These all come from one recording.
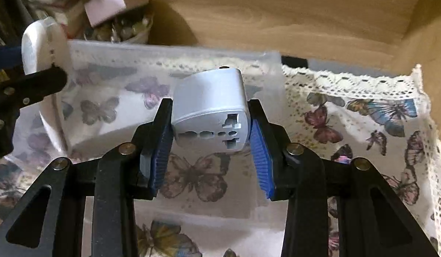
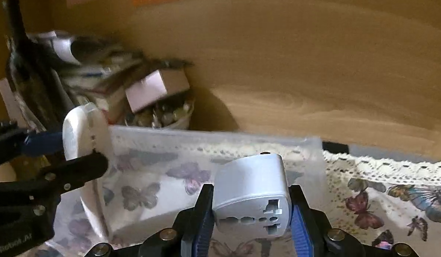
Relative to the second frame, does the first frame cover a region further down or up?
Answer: down
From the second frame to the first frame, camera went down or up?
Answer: down
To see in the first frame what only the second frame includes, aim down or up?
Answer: up
